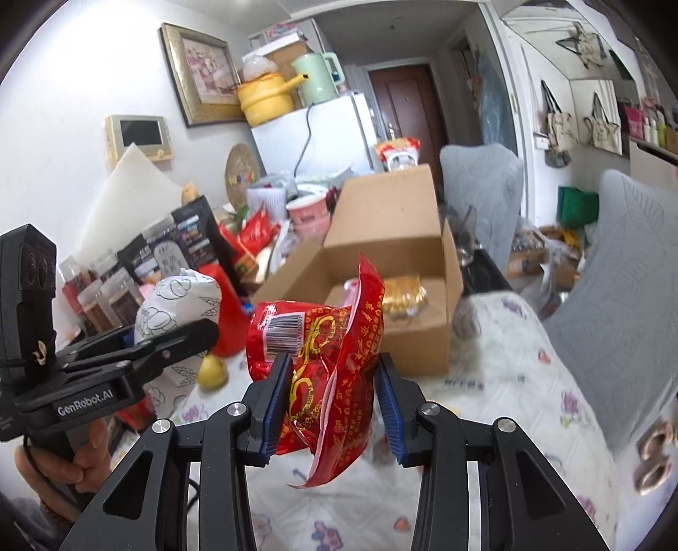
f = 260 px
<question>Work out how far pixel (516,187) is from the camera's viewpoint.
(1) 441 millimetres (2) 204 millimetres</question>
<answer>1</answer>
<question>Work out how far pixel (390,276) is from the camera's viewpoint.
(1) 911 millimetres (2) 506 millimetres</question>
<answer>2</answer>
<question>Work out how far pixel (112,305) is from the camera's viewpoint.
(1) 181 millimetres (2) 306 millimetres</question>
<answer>2</answer>
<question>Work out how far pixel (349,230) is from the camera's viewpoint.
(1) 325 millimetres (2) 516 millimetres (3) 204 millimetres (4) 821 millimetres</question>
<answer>2</answer>
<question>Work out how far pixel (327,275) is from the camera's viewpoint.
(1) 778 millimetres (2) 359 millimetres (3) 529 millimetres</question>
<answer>3</answer>
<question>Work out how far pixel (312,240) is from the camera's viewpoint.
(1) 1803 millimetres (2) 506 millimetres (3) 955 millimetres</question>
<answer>2</answer>
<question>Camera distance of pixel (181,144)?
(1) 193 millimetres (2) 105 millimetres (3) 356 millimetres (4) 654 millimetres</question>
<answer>4</answer>
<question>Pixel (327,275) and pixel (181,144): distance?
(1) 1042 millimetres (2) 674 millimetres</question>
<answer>2</answer>
